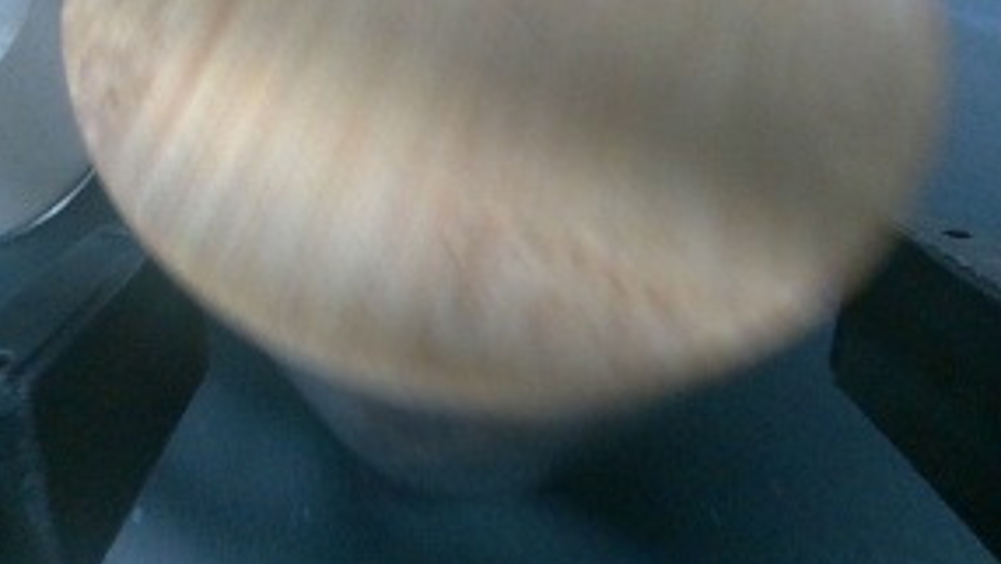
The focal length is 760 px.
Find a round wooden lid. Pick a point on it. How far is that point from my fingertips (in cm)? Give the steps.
Where the fingertips would meet: pixel (513, 232), depth ≈ 11.2 cm
Round wooden lid: pixel (502, 54), depth ≈ 5.6 cm
Forward = object depth - fingertip depth = 5.6 - 11.2 = -5.6 cm
Right of the fingertips ≈ -0.5 cm
Down from the fingertips ≈ -1.6 cm
Total distance = sqrt(forward^2 + right^2 + down^2) = sqrt((-5.6)^2 + (-0.5)^2 + (-1.6)^2) = 5.8 cm
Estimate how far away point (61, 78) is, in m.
0.133
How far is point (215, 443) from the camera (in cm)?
12.8
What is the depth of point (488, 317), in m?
0.048
